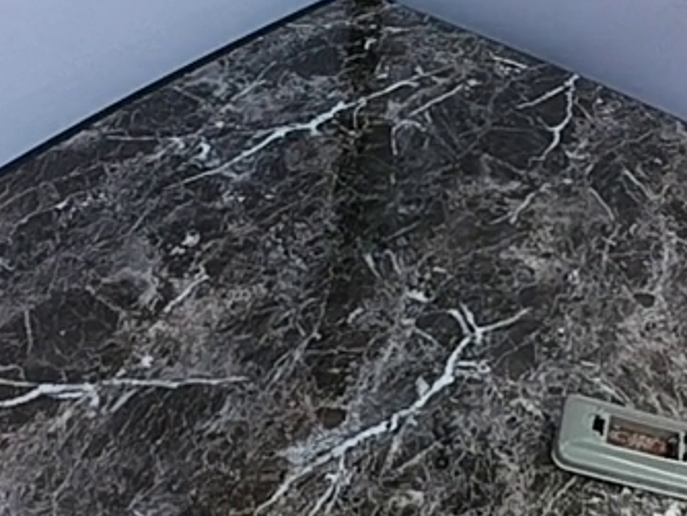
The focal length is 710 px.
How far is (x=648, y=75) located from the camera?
0.746m

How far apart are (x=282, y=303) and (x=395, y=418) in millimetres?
111

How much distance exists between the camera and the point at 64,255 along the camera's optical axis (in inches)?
18.66

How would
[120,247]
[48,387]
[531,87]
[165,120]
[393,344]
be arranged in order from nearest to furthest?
[48,387], [393,344], [120,247], [165,120], [531,87]

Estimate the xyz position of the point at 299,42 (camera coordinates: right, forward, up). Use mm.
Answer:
(-49, 719, 225)

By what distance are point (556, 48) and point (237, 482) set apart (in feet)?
2.149

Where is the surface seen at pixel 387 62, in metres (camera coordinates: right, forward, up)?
(0.043, 0.699, 0.199)

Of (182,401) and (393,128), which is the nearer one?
(182,401)

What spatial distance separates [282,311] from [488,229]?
17.5 cm

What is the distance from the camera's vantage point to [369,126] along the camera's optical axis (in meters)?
0.616

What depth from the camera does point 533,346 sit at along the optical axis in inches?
17.67

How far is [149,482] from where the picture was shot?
36.4 cm

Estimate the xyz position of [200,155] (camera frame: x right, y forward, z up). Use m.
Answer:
(-0.118, 0.566, 0.082)

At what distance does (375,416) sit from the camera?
1.332ft

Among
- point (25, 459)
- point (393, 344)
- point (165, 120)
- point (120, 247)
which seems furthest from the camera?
point (165, 120)

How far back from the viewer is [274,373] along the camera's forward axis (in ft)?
1.385

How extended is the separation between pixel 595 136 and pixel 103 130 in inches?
17.81

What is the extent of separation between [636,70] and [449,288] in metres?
0.451

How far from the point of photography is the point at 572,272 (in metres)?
0.501

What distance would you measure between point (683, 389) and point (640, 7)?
0.480 meters

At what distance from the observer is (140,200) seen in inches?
20.63

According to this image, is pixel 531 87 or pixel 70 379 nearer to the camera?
pixel 70 379

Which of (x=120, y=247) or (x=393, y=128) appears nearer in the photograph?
(x=120, y=247)
